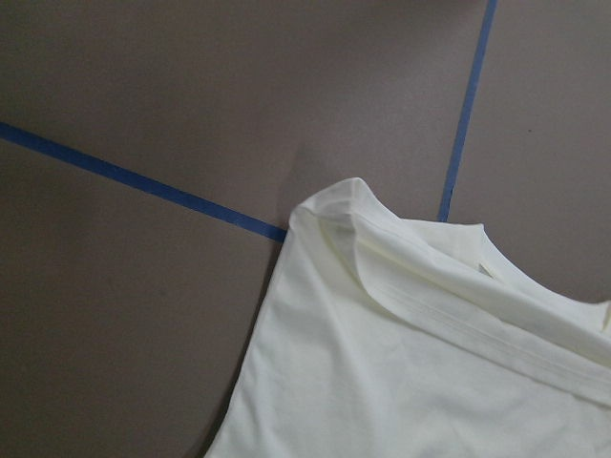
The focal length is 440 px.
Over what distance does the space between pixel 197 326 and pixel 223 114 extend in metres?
0.157

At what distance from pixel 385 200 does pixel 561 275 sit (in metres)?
0.195

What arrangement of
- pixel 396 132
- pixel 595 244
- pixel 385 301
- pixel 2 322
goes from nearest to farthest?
pixel 2 322 < pixel 385 301 < pixel 396 132 < pixel 595 244

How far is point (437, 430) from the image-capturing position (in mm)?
347

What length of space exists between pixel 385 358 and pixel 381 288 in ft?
0.175

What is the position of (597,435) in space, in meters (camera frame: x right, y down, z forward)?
(0.260, 0.182, 0.393)

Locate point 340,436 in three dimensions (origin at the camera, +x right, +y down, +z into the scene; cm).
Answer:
(2.5, 14.9, 32.2)

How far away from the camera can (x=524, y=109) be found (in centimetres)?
43.5

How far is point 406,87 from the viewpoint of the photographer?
1.292 feet

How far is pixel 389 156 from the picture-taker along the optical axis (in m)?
0.375

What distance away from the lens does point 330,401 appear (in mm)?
323

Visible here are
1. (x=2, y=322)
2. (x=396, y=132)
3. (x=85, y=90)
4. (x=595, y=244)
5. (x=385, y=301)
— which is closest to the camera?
(x=2, y=322)

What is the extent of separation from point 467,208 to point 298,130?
0.165 m

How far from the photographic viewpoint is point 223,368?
1.006 ft

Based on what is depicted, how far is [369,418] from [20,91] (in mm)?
334

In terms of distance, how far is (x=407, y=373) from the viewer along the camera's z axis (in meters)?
0.346

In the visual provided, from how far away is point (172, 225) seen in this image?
1.016ft

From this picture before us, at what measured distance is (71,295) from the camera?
284 millimetres

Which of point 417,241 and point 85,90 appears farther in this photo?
point 417,241

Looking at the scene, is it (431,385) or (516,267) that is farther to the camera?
(516,267)

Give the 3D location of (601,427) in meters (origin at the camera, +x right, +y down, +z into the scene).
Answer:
(0.266, 0.177, 0.396)

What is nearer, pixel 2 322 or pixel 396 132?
pixel 2 322

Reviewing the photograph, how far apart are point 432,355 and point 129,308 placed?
0.760 feet
